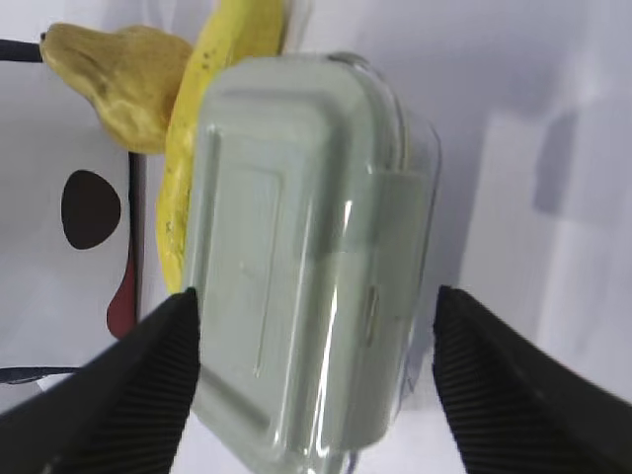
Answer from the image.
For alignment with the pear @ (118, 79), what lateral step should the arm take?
10.3 centimeters to the left
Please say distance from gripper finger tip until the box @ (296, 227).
3.9 centimeters
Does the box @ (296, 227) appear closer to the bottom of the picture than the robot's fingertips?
No
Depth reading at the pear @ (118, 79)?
26.8 centimeters
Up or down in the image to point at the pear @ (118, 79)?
Up
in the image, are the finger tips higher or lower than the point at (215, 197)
Lower
